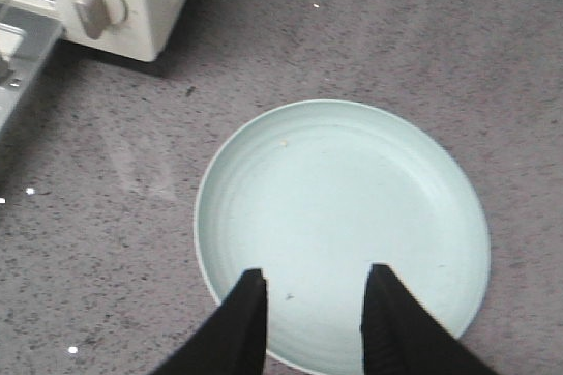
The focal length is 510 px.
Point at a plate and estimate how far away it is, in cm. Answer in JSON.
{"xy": [325, 190], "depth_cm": 38.1}
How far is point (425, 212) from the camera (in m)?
0.385
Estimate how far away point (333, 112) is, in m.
0.398
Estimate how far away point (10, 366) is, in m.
0.292
